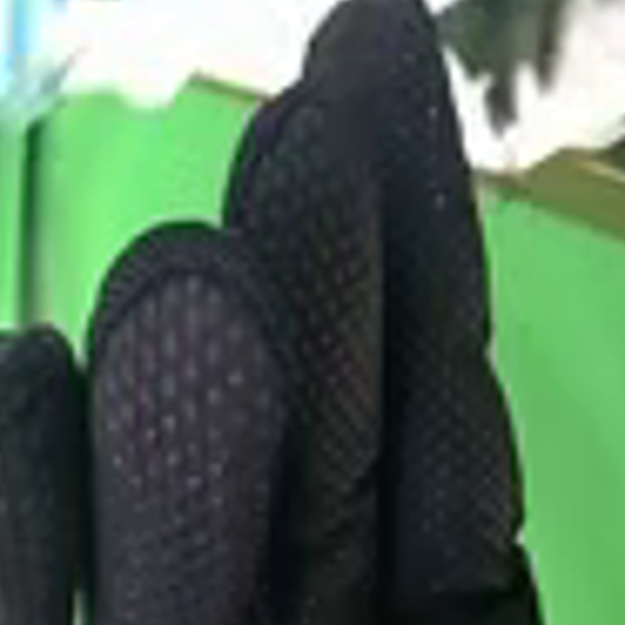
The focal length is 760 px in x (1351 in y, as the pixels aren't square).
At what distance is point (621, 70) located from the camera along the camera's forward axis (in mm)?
159

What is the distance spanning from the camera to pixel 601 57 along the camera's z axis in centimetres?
15.3

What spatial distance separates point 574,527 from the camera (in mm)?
1221

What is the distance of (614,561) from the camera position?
122.1 centimetres

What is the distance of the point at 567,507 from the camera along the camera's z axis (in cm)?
121.9

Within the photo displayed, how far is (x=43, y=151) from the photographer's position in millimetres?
1254

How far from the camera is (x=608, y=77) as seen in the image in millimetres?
165
